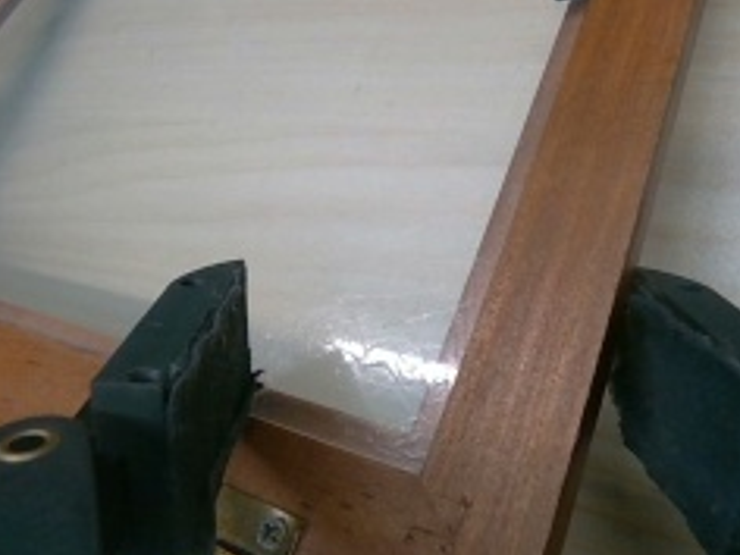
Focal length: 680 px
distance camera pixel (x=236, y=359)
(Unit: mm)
91 millimetres.
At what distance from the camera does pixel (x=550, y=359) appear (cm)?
8.0 centimetres.
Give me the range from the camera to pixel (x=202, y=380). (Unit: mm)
76 millimetres.
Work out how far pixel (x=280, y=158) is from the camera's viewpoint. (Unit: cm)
18.8 centimetres.
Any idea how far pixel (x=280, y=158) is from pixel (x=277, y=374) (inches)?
2.4 inches.
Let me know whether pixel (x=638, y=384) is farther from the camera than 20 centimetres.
No.
